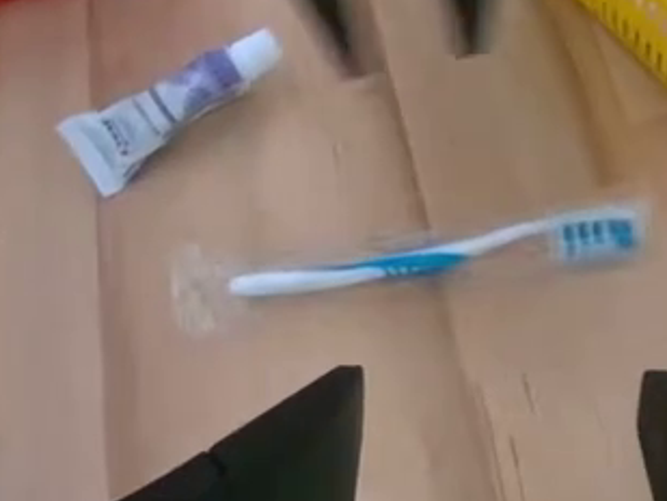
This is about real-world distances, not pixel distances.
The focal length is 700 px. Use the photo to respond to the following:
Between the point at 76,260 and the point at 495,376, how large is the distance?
18.1 centimetres

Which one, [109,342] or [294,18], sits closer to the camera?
[109,342]

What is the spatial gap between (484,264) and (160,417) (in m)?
0.136

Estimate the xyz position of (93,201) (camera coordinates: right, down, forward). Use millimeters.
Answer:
(-101, -21, 324)

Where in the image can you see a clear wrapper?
(415, 264)

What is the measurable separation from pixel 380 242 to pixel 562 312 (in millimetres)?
77

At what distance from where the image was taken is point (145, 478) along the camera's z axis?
26.9cm

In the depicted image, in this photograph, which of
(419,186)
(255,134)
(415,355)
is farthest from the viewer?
(255,134)

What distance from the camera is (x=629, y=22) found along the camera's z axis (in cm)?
27.2

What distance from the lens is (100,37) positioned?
0.362 metres

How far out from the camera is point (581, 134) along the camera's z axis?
0.281 m

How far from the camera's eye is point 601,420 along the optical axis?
236 mm

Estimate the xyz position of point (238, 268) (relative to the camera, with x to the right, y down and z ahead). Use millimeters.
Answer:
(-37, 8, 294)

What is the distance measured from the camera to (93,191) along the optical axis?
32.6 centimetres

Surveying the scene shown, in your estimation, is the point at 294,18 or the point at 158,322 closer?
the point at 158,322

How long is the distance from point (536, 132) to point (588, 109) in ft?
0.081

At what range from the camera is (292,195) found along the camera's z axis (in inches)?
11.88

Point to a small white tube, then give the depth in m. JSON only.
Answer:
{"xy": [165, 104], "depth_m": 0.307}

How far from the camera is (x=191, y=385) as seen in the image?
279 millimetres
